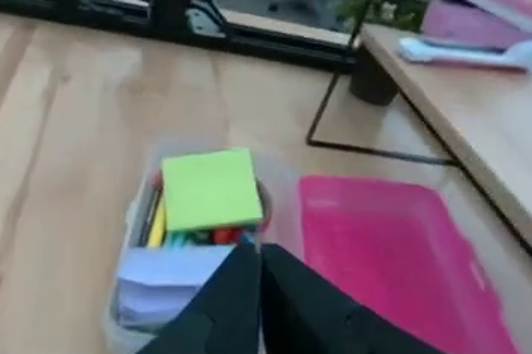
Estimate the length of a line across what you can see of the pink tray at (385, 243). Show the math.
True size ≈ 18.8 cm
Opposite edges: (300, 188), (501, 310)
Size in the image = √((501 - 300)² + (310 - 188)²) = 235 px
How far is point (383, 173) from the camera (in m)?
0.55
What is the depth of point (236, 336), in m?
0.06
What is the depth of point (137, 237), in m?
0.38
